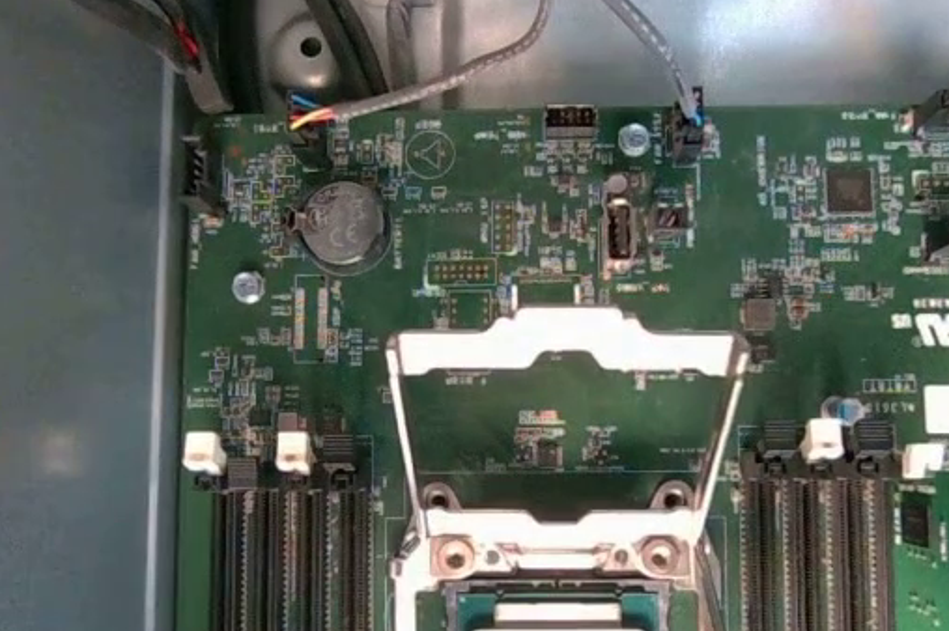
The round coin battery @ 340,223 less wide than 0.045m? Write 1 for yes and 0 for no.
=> 1
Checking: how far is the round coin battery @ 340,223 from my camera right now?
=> 17.5cm
